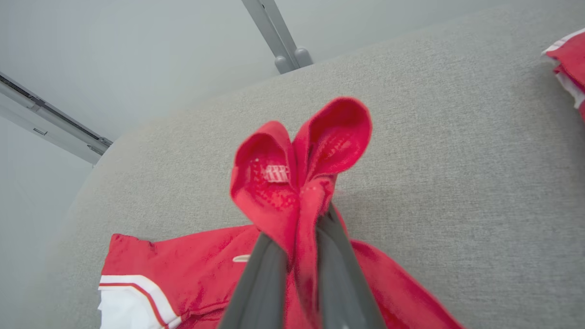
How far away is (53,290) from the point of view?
1.276 ft

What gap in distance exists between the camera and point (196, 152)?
15.02 inches

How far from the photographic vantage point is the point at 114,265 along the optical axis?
0.30 m

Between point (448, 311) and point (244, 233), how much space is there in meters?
0.18

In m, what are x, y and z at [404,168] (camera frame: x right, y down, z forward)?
(0.101, 0.004, 0.214)

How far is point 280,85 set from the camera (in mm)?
389

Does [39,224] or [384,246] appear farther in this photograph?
[39,224]

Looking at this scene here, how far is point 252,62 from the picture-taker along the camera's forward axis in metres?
0.75

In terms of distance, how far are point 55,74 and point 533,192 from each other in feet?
4.30

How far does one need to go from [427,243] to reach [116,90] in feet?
3.65

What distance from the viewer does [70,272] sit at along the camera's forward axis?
0.38 m

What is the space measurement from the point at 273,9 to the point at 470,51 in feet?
1.69

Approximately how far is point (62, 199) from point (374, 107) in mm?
1104

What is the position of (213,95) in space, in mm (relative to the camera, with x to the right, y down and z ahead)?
(-287, -252, 867)

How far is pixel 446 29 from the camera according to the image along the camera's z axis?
301 mm

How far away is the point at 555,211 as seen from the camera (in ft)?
0.50

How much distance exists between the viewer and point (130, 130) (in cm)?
62.8

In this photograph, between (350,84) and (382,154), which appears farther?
(350,84)

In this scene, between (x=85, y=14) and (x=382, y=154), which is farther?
(x=85, y=14)

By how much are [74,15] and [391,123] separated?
942 mm

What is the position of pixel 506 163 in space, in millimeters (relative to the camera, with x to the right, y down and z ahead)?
(167, -1, 181)

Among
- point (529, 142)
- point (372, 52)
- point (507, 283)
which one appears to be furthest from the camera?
point (372, 52)

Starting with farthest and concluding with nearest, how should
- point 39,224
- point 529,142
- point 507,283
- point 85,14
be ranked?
1. point 39,224
2. point 85,14
3. point 529,142
4. point 507,283
